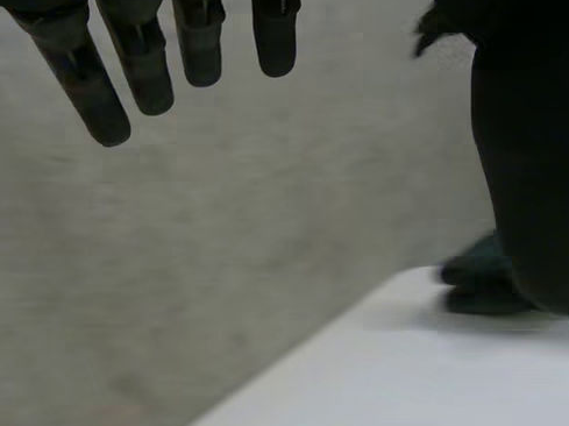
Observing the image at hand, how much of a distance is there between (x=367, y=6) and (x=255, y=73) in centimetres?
39.1

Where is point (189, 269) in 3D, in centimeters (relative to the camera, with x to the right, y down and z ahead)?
(-14.8, 8.8, 70.9)

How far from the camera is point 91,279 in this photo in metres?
0.620

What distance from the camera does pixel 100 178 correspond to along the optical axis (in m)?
0.650

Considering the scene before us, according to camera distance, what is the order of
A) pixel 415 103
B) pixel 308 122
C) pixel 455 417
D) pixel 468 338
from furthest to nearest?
pixel 415 103
pixel 308 122
pixel 468 338
pixel 455 417

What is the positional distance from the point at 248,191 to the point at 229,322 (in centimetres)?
22.6

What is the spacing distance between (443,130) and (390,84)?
0.695ft

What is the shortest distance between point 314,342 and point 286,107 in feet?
1.437

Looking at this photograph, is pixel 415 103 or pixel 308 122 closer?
pixel 308 122

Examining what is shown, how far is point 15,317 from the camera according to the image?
560 mm

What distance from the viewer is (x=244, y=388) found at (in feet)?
2.364

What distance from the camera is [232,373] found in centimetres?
72.5

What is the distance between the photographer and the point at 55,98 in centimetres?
63.0

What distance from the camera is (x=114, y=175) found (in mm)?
663

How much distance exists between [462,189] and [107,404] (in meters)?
0.978

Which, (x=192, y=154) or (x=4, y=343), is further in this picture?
(x=192, y=154)

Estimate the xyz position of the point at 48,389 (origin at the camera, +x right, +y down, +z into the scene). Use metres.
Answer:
(-0.301, 0.225, 0.568)

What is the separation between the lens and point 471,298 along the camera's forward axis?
0.653 m

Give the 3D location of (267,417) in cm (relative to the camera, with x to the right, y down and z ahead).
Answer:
(-2.3, 27.5, 59.7)

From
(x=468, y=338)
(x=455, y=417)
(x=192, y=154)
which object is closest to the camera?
(x=455, y=417)

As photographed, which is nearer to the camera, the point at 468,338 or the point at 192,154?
the point at 468,338

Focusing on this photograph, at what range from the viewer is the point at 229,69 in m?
0.813

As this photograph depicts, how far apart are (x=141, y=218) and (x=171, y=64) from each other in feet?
0.833
